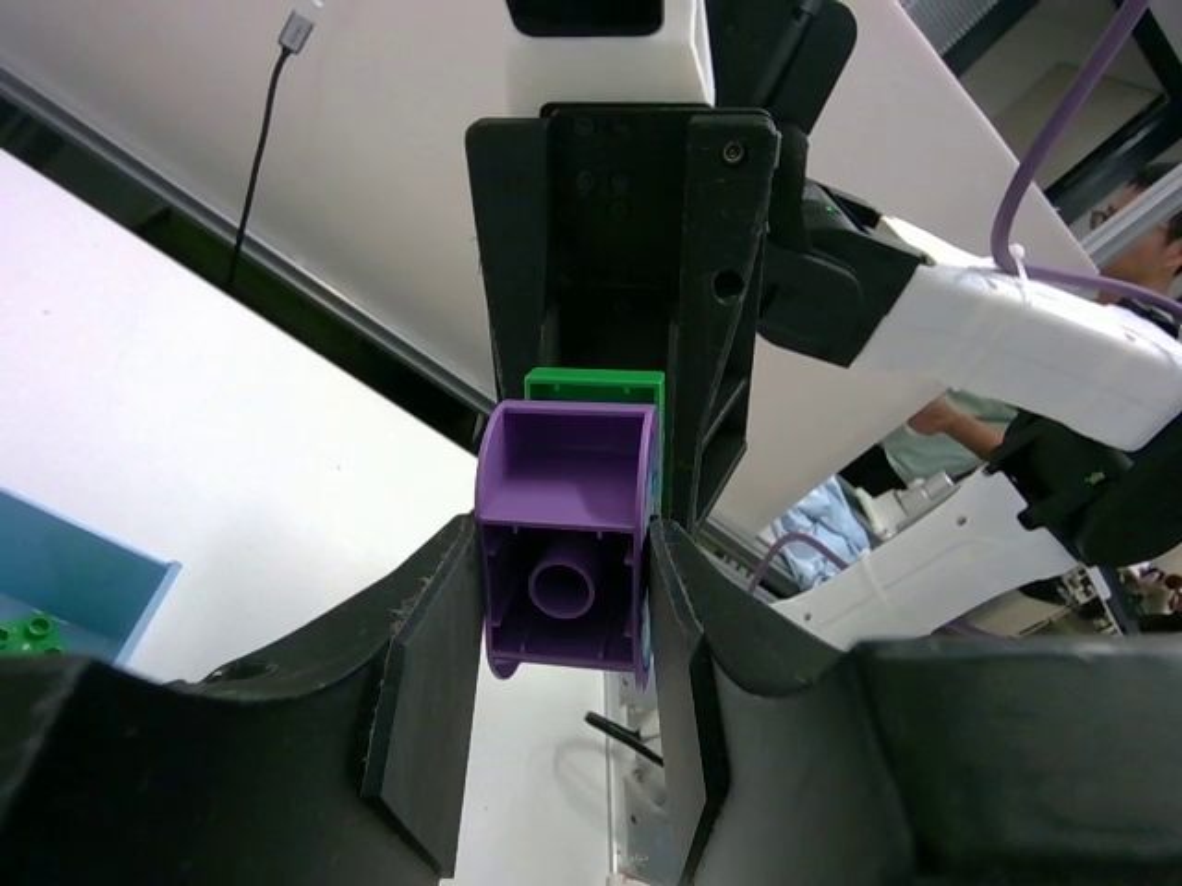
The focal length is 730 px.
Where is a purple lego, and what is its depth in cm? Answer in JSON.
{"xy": [564, 475], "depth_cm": 14.3}
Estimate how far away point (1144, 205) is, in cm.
81.0
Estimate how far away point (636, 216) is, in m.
0.21
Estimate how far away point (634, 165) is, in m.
0.20
